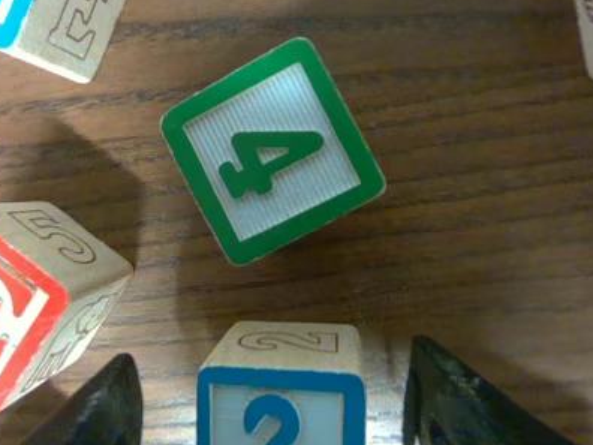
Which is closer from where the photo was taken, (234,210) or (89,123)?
(234,210)

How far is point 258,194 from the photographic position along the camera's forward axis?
0.271ft

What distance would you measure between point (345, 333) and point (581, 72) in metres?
0.075

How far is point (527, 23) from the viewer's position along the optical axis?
0.107 metres

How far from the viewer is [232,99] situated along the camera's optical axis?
0.082 m

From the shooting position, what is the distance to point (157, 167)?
114mm

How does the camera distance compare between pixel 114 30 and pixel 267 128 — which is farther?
pixel 114 30

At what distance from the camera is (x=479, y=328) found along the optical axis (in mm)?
111

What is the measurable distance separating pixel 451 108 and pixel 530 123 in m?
0.017

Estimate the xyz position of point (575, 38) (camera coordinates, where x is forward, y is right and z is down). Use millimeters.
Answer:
(106, 59, -39)

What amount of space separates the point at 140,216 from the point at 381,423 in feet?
0.244

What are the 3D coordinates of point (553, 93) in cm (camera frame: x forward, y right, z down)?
(10.7, 5.5, -2.8)

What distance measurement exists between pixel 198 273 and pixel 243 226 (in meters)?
0.037

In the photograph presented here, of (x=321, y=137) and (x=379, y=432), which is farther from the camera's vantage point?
(x=379, y=432)

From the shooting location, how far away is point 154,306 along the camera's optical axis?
11.6cm

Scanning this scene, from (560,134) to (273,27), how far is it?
67 mm

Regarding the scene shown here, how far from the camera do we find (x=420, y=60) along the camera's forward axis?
0.357 ft

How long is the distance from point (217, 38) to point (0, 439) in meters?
0.117

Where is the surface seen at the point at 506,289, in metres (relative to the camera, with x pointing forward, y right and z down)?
(0.111, 0.046, 0.015)

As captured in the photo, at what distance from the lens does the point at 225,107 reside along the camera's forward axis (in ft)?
0.270

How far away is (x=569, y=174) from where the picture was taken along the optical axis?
0.108 m
